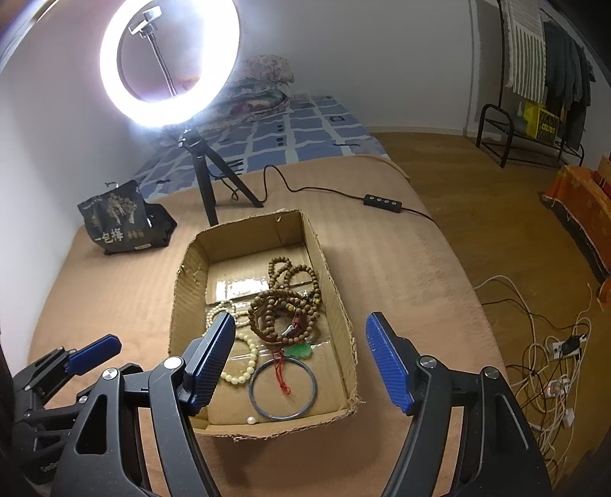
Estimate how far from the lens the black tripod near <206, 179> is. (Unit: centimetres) 35.4 cm.
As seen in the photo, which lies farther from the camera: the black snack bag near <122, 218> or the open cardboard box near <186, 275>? The black snack bag.
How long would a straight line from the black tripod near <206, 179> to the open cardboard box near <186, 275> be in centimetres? 16.7 cm.
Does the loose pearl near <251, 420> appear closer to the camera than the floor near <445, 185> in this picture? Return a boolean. True
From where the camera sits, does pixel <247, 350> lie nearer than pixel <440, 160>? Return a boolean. True
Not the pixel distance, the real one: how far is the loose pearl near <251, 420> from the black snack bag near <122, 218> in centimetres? 43.7 cm.
